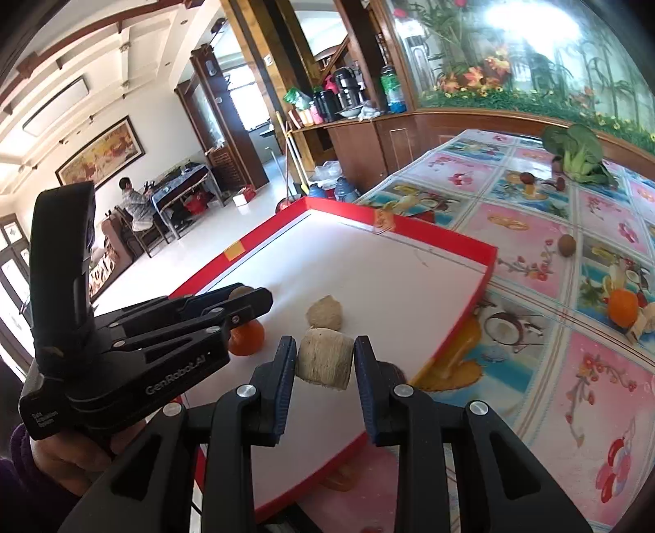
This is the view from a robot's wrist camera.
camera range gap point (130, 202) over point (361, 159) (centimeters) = 104
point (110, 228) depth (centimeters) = 279
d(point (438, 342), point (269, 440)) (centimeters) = 13
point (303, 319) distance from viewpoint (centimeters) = 21
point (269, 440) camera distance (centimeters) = 6
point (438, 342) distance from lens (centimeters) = 15
